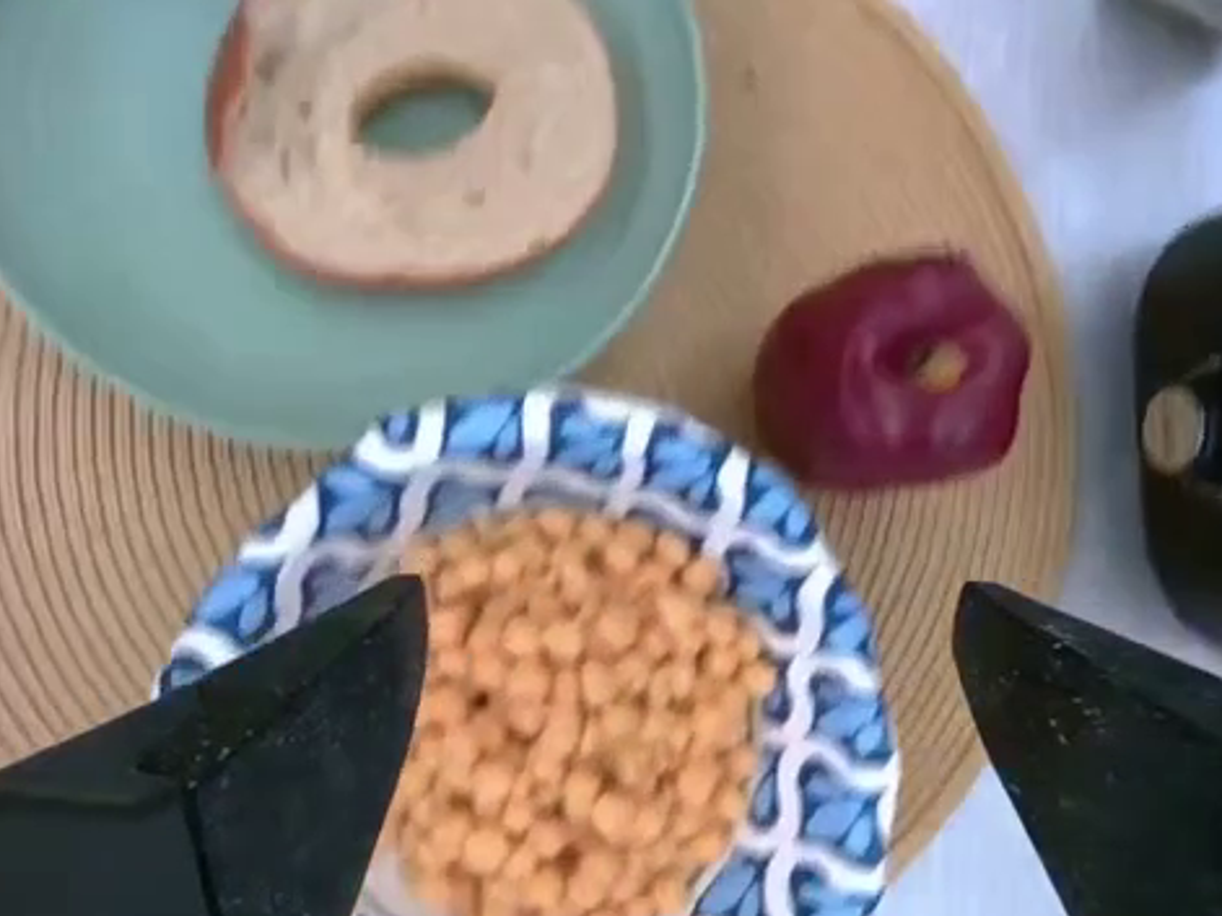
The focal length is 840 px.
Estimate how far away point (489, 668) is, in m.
0.22
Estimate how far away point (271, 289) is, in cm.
24.2
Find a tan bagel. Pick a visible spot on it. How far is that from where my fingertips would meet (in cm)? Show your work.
Where the fingertips would meet: pixel (699, 614), depth ~ 10.9 cm
Tan bagel: pixel (374, 219), depth ~ 22.5 cm
Forward = object depth - fingertip depth = 22.5 - 10.9 = 11.6 cm
Right of the fingertips ~ -7.6 cm
Down from the fingertips ~ -8.6 cm
Total distance = sqrt(forward**2 + right**2 + down**2) = sqrt(11.6**2 + (-7.6)**2 + (-8.6)**2) = 16.3 cm
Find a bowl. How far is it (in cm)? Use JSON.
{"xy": [564, 445], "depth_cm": 21.9}
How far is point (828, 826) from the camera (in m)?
0.23
